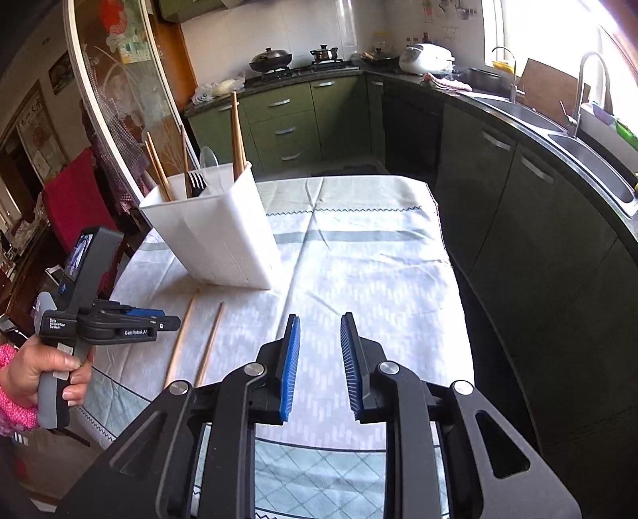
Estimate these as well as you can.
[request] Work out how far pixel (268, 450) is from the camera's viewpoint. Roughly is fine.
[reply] 19 centimeters from the camera.
